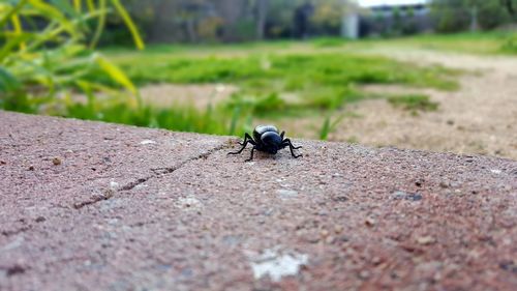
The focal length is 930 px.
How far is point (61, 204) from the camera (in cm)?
26.8
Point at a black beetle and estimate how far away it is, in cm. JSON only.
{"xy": [267, 141], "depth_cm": 32.6}
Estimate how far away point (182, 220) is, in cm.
25.4
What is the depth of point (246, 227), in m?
0.249
